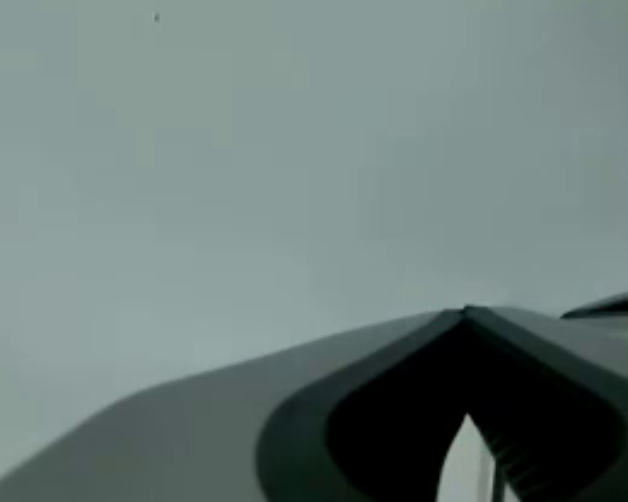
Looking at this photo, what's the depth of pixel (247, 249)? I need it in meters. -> Somewhere near 0.175 meters.
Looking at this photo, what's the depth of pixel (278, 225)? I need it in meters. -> Somewhere near 0.173 meters.
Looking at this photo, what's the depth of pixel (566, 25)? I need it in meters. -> Somewhere near 0.161 meters.
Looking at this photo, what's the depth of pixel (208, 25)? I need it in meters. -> Somewhere near 0.135 meters.
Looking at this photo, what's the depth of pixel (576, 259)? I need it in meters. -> Somewhere near 0.238 meters.
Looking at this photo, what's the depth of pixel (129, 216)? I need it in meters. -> Somewhere near 0.158 meters.
